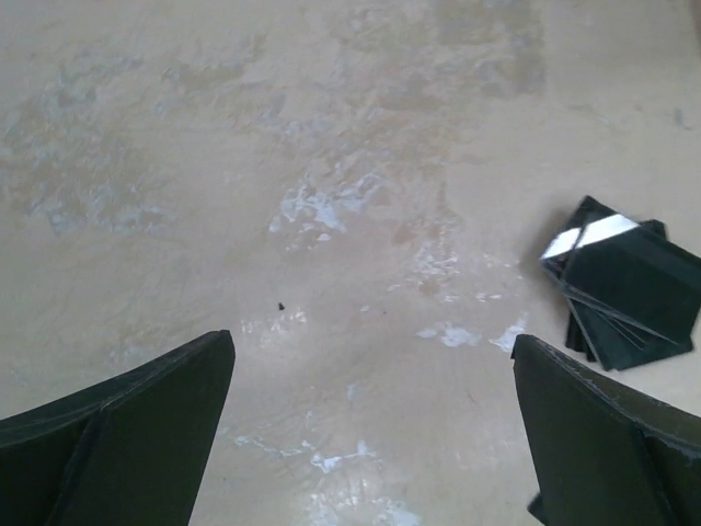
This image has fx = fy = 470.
I need the depth offset of the spot at pixel 68,311 relative to the spot at pixel 690,430, please. Answer in centimeters. 24.2
Give me the direct distance from the spot at pixel 515,119 to the spot at pixel 227,118. Answer in centimeters. 19.1
which is deeper the spot at pixel 227,118 or the spot at pixel 608,427 spot at pixel 227,118
How far would I have to move to get from the spot at pixel 620,35 to the spot at pixel 68,311 in a straight line? Answer in centimeters. 41.0
Estimate the distance between the camera and the spot at pixel 620,35. Answer in centimeters. 30.8
From the camera, how far is the spot at pixel 515,119? Answer in centimeters. 30.8
Work out how far the spot at pixel 411,135 is from the camera's viewpoint. Answer in centimeters. 31.0
Please give distance of the spot at pixel 411,135 from the spot at pixel 690,430. Answer in centimeters. 26.5
